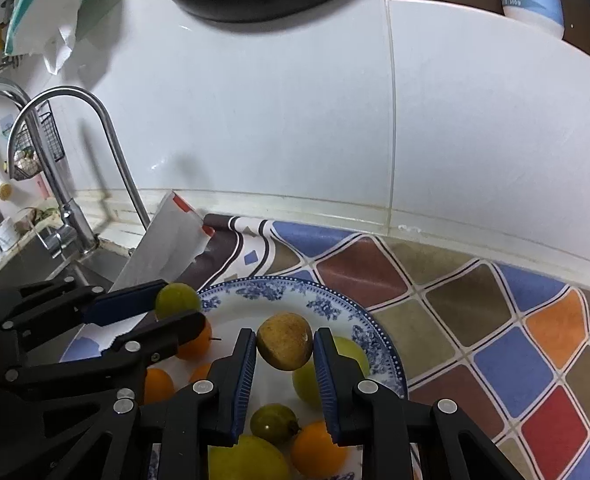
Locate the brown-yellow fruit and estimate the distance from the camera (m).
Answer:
(285, 342), 0.110 m

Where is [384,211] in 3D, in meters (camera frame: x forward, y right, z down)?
(0.235, 0.081, -0.027)

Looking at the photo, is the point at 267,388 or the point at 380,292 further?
the point at 380,292

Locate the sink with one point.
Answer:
(40, 268)

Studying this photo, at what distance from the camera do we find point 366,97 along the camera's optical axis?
0.183m

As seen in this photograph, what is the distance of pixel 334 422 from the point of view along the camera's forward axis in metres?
0.064

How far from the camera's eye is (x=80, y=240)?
1.236 feet

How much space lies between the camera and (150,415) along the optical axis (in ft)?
0.195

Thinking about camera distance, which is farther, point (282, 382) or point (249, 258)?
point (249, 258)

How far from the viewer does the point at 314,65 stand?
0.183m

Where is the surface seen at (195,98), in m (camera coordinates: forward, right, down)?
(0.241, -0.101, -0.150)

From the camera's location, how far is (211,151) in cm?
27.6

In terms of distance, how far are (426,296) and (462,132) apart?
142 mm

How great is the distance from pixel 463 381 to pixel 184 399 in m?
0.188

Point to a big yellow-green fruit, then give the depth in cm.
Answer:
(247,474), 8.8 cm

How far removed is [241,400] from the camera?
0.240ft

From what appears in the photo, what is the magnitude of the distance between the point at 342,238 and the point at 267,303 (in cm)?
8.6

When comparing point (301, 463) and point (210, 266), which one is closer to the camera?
point (301, 463)

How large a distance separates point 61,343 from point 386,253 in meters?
0.413

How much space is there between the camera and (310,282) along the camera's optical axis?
23.5cm

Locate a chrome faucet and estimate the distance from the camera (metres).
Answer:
(114, 145), 0.191 metres
